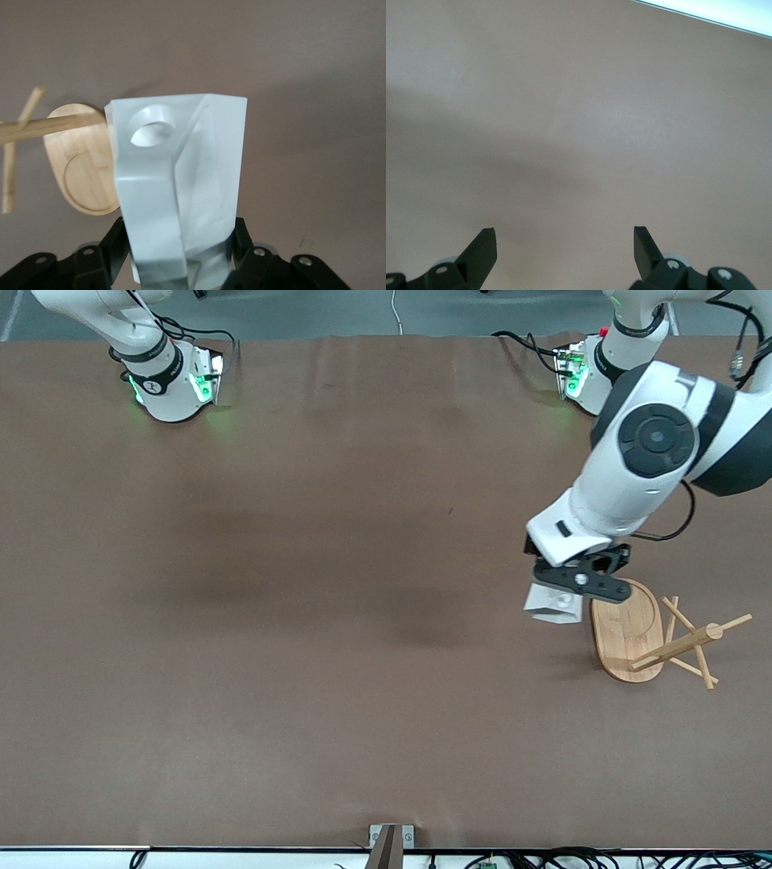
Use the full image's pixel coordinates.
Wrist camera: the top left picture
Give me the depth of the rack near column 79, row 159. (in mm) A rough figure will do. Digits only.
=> 434
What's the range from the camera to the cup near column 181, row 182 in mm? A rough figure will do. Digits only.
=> 112
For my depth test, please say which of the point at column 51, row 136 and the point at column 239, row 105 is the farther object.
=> point at column 51, row 136
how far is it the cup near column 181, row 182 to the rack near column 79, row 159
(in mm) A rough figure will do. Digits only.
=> 384
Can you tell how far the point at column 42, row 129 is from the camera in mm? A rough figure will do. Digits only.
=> 325
